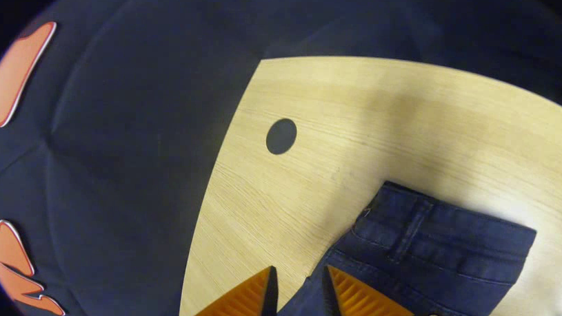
the waist at (442, 248) to the table at (400, 118) dist: 15.8 cm
3D distance between the spot at (348, 215) and the spot at (432, 145): 12.3 cm
the waist at (442, 248) depth (from camera): 13.6 cm
d(the spot at (448, 232), the spot at (234, 284)): 33.1 cm
